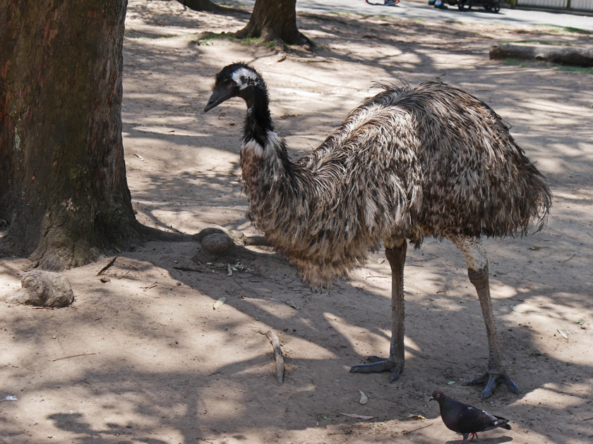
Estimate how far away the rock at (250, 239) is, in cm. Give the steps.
Edges: (228, 235), (268, 243)
Real span ≈ 36.9 cm
Span in the image = √((268 − 228)² + (243 − 235)²) = 41 px
Focal length ≈ 1310 px
Distance = focal length × real span / span in the image = 1310 × 36.9 / 41 = 1179.0 cm
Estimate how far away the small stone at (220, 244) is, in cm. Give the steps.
Edges: (200, 245), (235, 245)
Real span ≈ 28.3 cm
Span in the image = 235 − 200 = 35 px
Distance = focal length × real span / span in the image = 1310 × 28.3 / 35 = 1059.2 cm
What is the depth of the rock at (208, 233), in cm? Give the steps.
Edges: (194, 237), (226, 229)
Real span ≈ 28.7 cm
Span in the image = √((226 − 194)² + (237 − 229)²) = 33 px
Distance = focal length × real span / span in the image = 1310 × 28.7 / 33 = 1139.3 cm
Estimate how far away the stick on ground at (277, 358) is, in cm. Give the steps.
Edges: (261, 329), (281, 384)
Real span ≈ 38.4 cm
Span in the image = √((281 − 261)² + (384 − 329)²) = 59 px
Distance = focal length × real span / span in the image = 1310 × 38.4 / 59 = 852.6 cm
